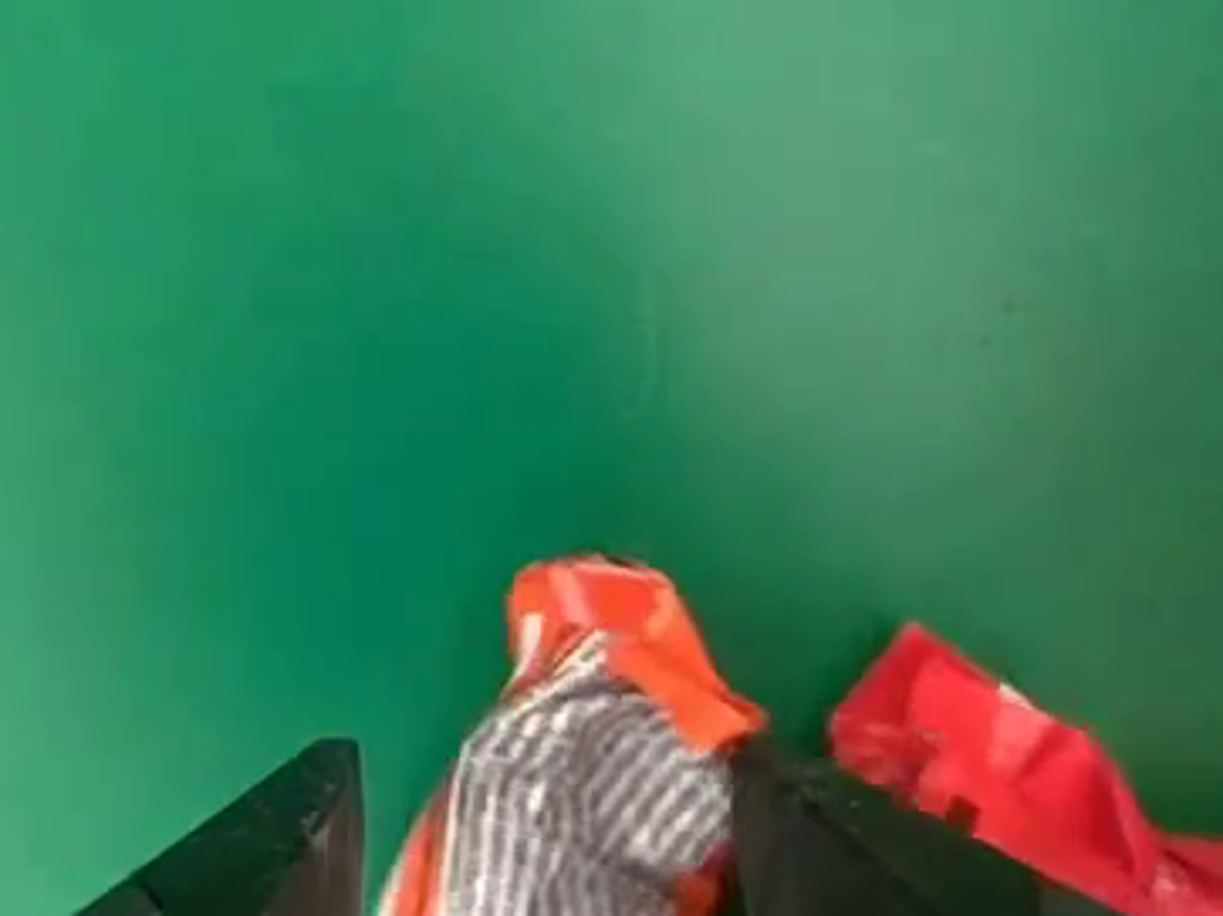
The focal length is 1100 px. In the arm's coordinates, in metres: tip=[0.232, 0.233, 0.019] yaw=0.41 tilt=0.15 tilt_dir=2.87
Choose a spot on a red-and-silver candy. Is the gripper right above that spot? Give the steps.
Red-and-silver candy: pixel (562, 843)
Going straight down, the gripper lands at: (559, 782)
Gap right in the picture: about 0.000 m
Gap up in the picture: about -0.007 m
Picture right, in the arm's axes = (cos(yaw), sin(yaw)) = (cos(0.41), sin(0.41)) = (0.917, 0.399)
Picture up, in the arm's axes = (-sin(yaw), cos(yaw)) = (-0.399, 0.917)
Move = gap right * picture right + gap up * picture up = 0.000 * (0.917, 0.399) + (-0.007) * (-0.399, 0.917) = (0.003, -0.006) m
New position = tip + move = (0.232, 0.233) + (0.003, -0.006) = (0.235, 0.227) m
Distance to move = sqrt(0.003^2 + (-0.006)^2) = 0.007 m
Lined up (within 0.02 m)? 0.007 < 0.02, so yes
